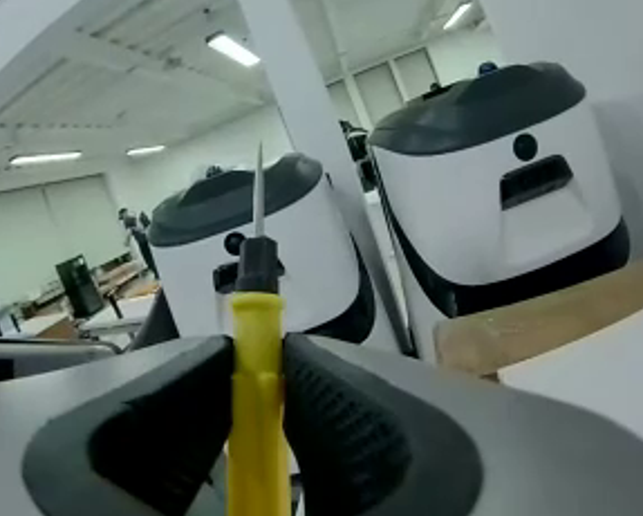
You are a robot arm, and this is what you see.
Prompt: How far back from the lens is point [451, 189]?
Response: Relative to the camera, point [451, 189] sits at a depth of 27.2 inches.

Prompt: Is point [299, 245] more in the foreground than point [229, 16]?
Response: Yes.

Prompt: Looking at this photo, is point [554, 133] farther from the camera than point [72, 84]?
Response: No.

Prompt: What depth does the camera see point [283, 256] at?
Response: The depth of point [283, 256] is 31.2 inches.

